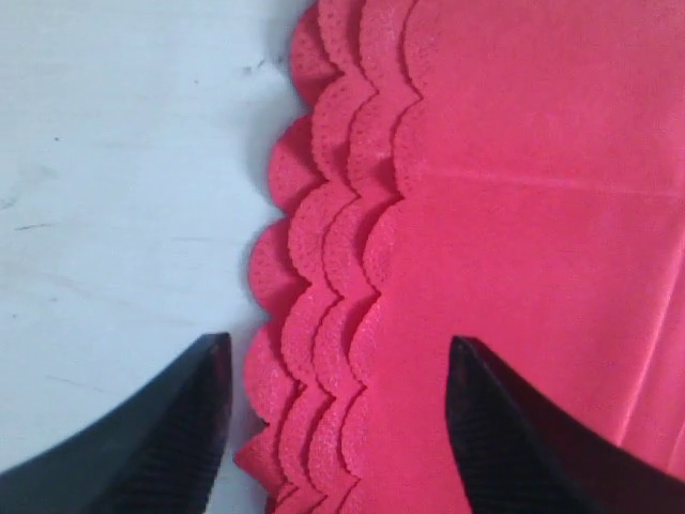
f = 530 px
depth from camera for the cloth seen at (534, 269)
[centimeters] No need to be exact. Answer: 22 centimetres
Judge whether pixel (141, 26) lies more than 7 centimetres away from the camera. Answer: Yes
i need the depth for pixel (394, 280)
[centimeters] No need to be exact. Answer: 20 centimetres
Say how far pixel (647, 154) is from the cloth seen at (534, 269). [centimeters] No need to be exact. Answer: 7 centimetres
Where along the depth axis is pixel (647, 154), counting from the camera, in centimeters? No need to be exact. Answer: 23 centimetres
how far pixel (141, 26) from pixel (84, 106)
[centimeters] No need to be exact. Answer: 3 centimetres
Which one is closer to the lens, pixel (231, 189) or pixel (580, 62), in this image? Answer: Pixel (231, 189)
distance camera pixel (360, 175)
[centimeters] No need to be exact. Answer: 17 centimetres
